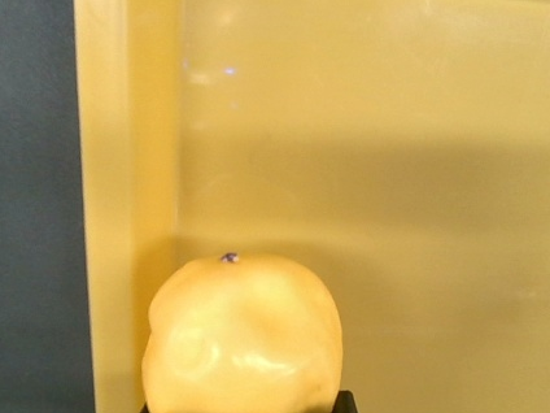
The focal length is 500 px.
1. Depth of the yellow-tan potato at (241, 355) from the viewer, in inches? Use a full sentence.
The distance from the camera to the yellow-tan potato at (241, 355) is 5.0 in.
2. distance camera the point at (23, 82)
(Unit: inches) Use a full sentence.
The estimated depth of the point at (23, 82) from the camera is 6.5 in.
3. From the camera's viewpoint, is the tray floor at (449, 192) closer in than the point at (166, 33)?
No.
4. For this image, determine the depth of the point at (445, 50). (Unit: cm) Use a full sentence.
The z-distance from the camera to the point at (445, 50) is 16.9 cm.
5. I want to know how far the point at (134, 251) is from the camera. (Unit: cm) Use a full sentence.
Seen from the camera, the point at (134, 251) lies at a depth of 15.7 cm.
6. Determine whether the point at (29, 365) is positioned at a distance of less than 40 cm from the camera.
Yes.
